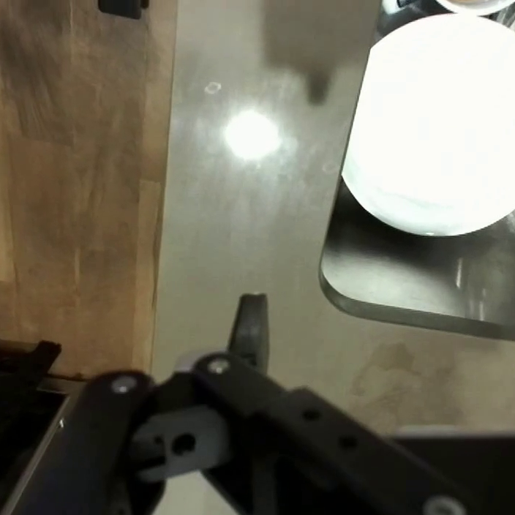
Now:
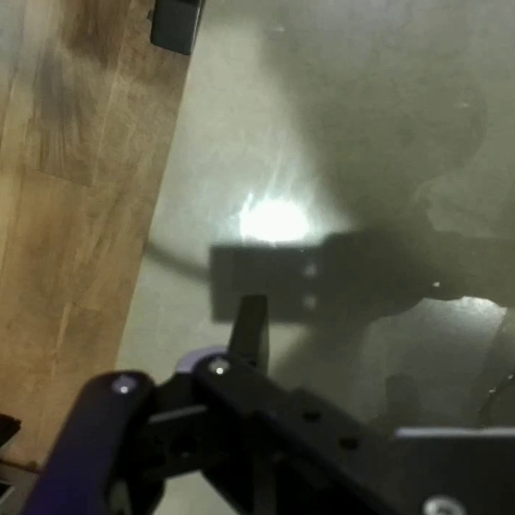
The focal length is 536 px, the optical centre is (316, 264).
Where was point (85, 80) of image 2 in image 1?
[44, 45]
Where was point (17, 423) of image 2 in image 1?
[58, 346]
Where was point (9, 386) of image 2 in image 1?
[44, 319]
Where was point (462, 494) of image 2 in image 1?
on the gripper
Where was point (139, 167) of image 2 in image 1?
[113, 122]
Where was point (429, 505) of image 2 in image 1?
on the gripper
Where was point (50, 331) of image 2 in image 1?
[66, 271]
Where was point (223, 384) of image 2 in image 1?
on the gripper
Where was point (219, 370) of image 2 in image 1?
on the gripper
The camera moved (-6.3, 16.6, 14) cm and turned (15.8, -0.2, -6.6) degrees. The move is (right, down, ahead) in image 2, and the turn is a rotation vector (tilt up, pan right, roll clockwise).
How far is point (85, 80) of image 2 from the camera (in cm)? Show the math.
In image 1: (44, 45)
Lens distortion: small
Without the rotation = (44, 45) rotated by (-15.8, 0.2, 6.6) degrees = (83, 177)
Shift in y = 177 - 80 = 97 px
Pixels from centre = 177 - 264 = -87 px
Depth = (focal length * move down - pixels from centre * move ahead) / shift = (536 * 16.6 - (-87) * 14) / 97 = (8897.6 - (-1218)) / 97 = 10115.6 / 97 = 104.3 cm
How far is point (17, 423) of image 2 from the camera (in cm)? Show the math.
In image 1: (58, 346)
Lens distortion: small
Without the rotation = (58, 346) rotated by (-15.8, 0.2, 6.6) degrees = (23, 474)
Shift in y = 474 - 423 = 51 px
Pixels from centre = 474 - 264 = 210 px
Depth = (focal length * move down - pixels from centre * move ahead) / shift = (536 * 16.6 - 210 * 14) / 51 = (8897.6 - 2940) / 51 = 5957.6 / 51 = 116.8 cm
